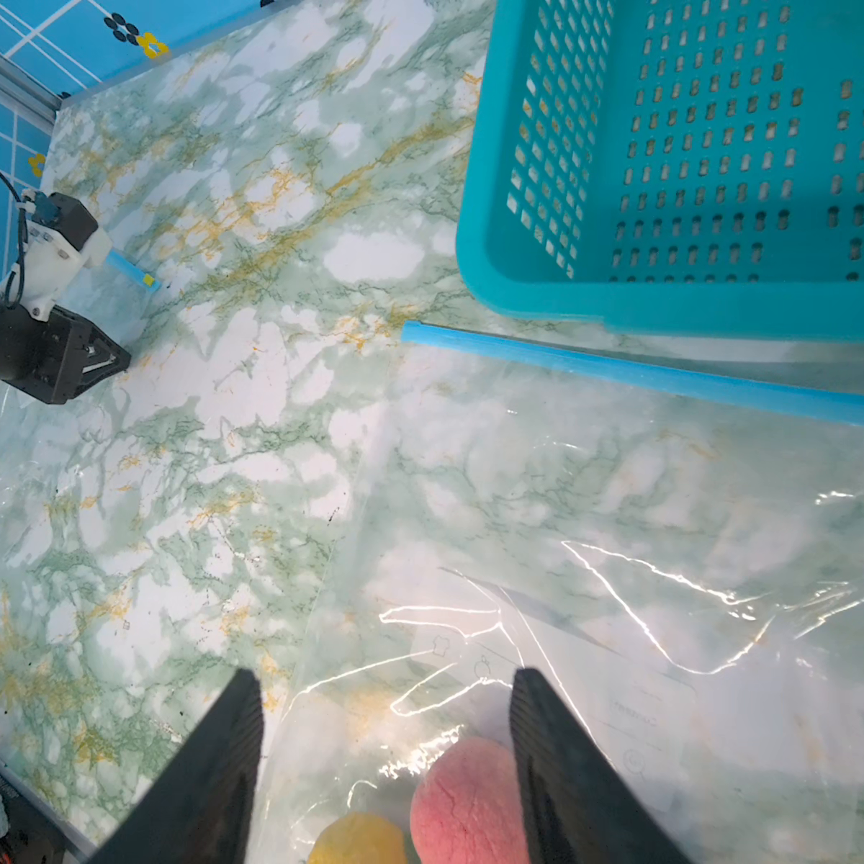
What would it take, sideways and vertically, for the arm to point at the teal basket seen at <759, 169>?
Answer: 192 mm to the right, then 86 mm up
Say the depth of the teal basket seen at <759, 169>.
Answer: approx. 242 mm
